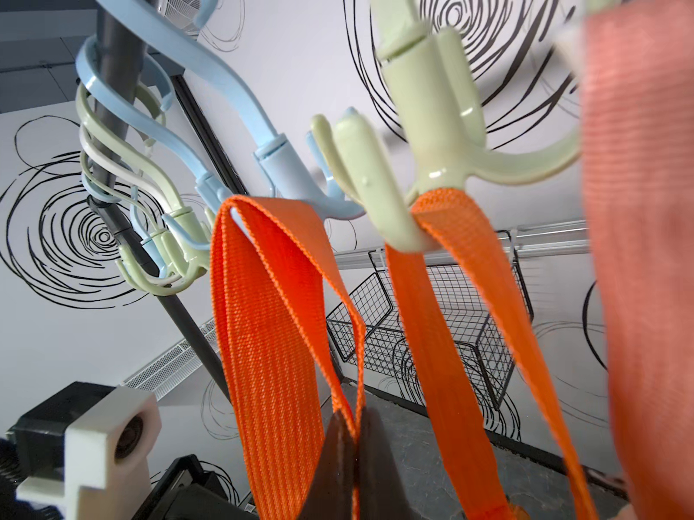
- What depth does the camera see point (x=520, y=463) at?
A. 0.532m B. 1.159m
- A
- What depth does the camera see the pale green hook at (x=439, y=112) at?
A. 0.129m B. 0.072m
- B
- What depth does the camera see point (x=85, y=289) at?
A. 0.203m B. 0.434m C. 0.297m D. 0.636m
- D
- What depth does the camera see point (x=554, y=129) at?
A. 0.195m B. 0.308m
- B
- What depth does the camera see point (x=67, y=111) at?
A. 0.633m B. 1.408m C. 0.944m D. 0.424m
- A
